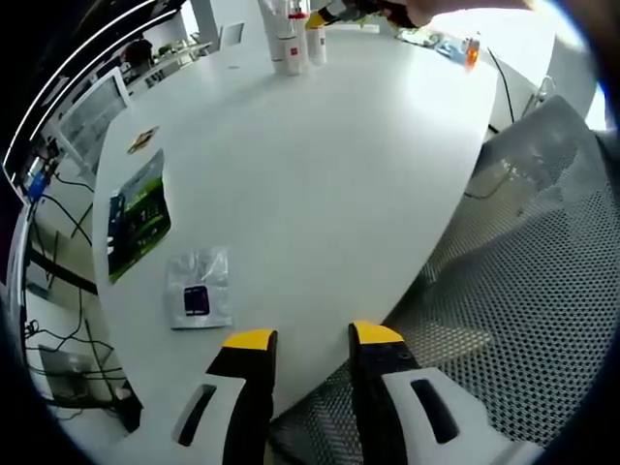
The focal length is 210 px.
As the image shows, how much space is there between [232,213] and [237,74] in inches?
16.10

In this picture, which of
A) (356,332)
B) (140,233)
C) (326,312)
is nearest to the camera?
(356,332)

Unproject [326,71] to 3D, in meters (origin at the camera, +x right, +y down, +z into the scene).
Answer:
(0.024, -0.309, 0.304)

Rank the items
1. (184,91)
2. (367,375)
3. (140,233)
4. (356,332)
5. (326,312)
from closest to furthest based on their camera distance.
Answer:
1. (367,375)
2. (356,332)
3. (326,312)
4. (140,233)
5. (184,91)

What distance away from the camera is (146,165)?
0.703 ft

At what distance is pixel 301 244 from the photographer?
148 mm

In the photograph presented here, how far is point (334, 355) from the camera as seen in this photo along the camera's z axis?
0.11 meters

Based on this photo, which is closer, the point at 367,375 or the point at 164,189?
the point at 367,375

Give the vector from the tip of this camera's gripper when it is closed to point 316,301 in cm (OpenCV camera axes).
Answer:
(0.4, -0.5, 0.5)

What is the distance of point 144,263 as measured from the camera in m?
0.15

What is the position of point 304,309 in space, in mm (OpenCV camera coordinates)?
(-6, 50, 128)

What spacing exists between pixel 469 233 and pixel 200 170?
0.905 ft

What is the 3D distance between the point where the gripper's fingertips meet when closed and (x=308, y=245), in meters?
0.05

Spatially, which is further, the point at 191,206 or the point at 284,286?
the point at 191,206

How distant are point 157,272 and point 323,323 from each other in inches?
5.88

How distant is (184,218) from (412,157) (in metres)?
0.23

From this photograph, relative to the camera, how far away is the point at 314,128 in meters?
0.21

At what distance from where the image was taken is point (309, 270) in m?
0.14

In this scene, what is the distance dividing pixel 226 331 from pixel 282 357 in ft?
0.14

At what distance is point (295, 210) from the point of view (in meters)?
0.16

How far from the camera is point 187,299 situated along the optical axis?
0.13 meters

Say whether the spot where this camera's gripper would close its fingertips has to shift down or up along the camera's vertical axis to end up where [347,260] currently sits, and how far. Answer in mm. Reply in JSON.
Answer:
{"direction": "up", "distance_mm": 31}

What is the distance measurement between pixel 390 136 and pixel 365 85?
14.7 cm

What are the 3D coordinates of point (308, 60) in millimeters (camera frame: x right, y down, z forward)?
(-10, -318, 282)

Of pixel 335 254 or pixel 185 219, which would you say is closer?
pixel 335 254

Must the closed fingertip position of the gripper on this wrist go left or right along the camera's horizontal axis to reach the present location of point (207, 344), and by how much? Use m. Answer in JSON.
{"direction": "left", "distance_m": 0.074}

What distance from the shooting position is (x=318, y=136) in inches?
7.97
